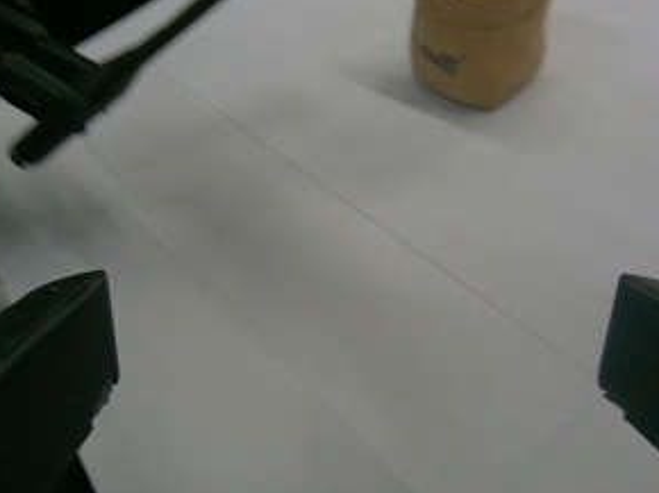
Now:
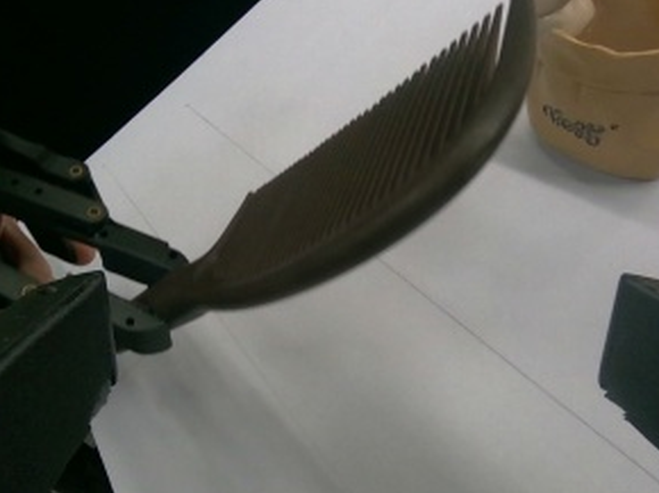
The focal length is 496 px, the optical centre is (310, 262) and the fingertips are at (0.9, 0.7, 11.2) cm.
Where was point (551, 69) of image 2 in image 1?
[424, 11]
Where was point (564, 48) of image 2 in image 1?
out of view
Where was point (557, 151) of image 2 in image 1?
[429, 88]
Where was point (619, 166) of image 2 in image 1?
[467, 95]
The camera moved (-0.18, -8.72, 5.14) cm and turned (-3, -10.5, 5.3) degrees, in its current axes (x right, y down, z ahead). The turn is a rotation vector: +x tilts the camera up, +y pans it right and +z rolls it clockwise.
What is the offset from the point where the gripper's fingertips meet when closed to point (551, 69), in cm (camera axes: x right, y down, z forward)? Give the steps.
Same point in image 1: (424, 11)
Lens distortion: small
Corrected for the turn = (424, 11) rotated by (3, 10.5, -5.3) degrees = (502, -53)
Disparity in y = -53 - 69 = -122 px
Pixels from centre = -53 - 262 = -315 px
Depth = (focal length × move down - pixels from centre × move ahead) / disparity = (496 × (-8.72) - (-315) × 5.14) / (-122) = (-4325.12 - (-1619.1)) / (-122) = -2706.02 / (-122) = 22.2 cm
Right of the camera ≈ 10.9 cm
Down from the camera ≈ -8.8 cm
From the fingertips = (right, down, depth) - fingertips = (10.9, -8.8, 22.2) - (0.9, 0.7, 11.2) = (10.0, -9.5, 11.0) cm
Is that point where the fingertips would close? no
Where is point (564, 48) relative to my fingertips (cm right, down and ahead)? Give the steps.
Same point in image 1: out of view, so can't triangulate
Estimated depth ≈ 20.1 cm
Right of the camera ≈ 10.4 cm
Down from the camera ≈ -8.8 cm
From the fingertips = (right, down, depth) - fingertips = (10.4, -8.8, 20.1) - (0.9, 0.7, 11.2) = (9.5, -9.5, 8.9) cm
Is that point where the fingertips would close? no
